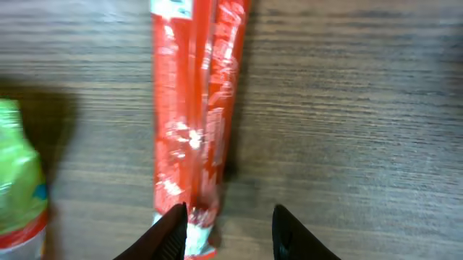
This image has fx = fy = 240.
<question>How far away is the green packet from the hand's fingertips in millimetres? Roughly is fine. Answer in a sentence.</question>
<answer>The straight-line distance between the gripper tips and the green packet is 96 mm.</answer>
